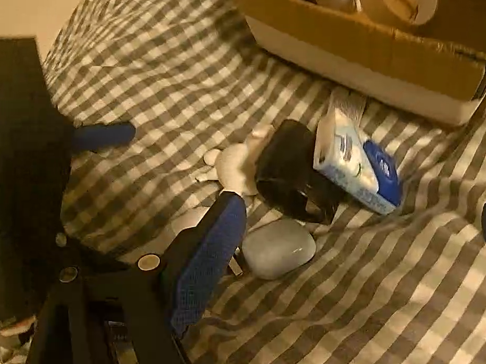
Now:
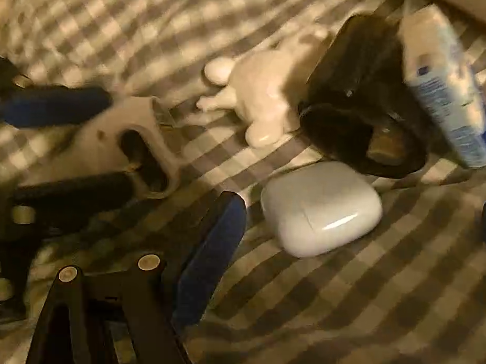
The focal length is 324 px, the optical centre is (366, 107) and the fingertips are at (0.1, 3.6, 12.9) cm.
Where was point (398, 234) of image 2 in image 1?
[325, 261]
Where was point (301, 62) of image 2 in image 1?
[251, 151]
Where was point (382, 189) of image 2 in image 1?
[321, 233]
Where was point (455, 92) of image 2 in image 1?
[346, 169]
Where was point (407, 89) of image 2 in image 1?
[316, 171]
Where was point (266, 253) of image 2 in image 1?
[246, 279]
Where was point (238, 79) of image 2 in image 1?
[218, 162]
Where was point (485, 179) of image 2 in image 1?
[389, 221]
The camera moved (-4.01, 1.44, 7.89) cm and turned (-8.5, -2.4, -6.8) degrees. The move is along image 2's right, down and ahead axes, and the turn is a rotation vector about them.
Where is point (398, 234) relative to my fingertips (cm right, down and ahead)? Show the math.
Match in image 1: (325, 261)
Lens distortion: too large to triangulate
Depth ~ 12.1 cm
Right of the camera ~ 1.3 cm
Down from the camera ~ 5.0 cm
From the fingertips = (right, down, depth) - fingertips = (1.3, 5.0, 12.1) - (0.1, 3.6, 12.9) = (1.2, 1.4, -0.8) cm
Would closing now pinch that exact spot? maybe
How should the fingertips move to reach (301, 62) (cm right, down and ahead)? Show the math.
Match in image 1: (251, 151)
Lens distortion: too large to triangulate
Depth ~ 15.7 cm
Right of the camera = (x - centre x) * depth / focal length = (301 - 366) * 15.7 / 324 = -3.1 cm
Down from the camera = (y - centre y) * depth / focal length = (62 - 107) * 15.7 / 324 = -2.2 cm
From the fingertips = (right, down, depth) - fingertips = (-3.1, -2.2, 15.7) - (0.1, 3.6, 12.9) = (-3.2, -5.8, 2.8) cm
Would closing now pinch that exact spot? no
